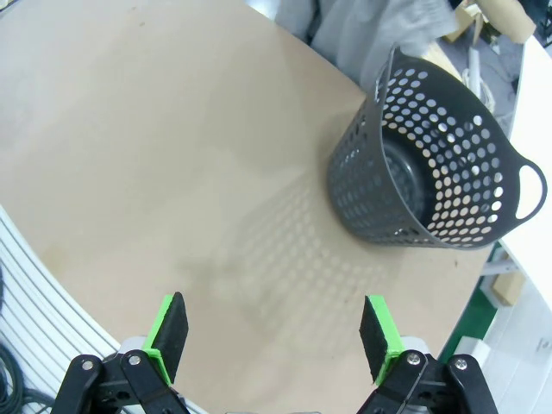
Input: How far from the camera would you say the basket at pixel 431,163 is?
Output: It's roughly 471 millimetres from the lens.
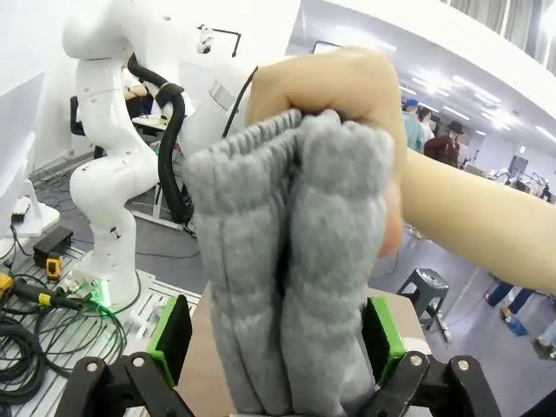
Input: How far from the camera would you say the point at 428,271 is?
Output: It's roughly 2205 millimetres from the lens.
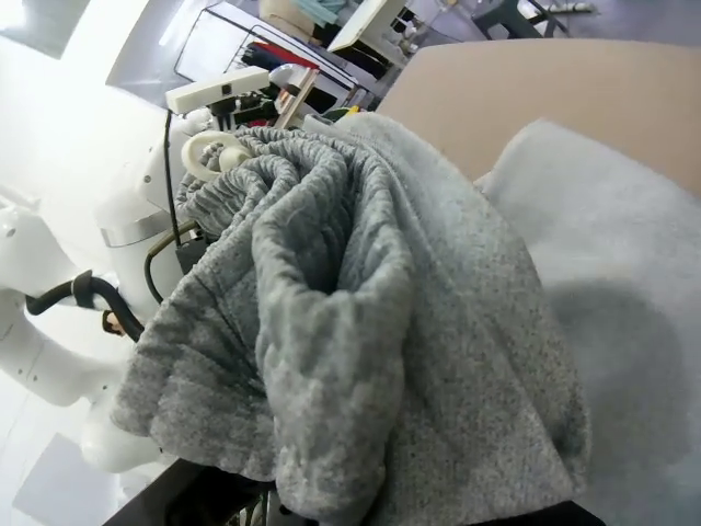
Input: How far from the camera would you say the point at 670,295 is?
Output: It's roughly 149 millimetres from the lens.
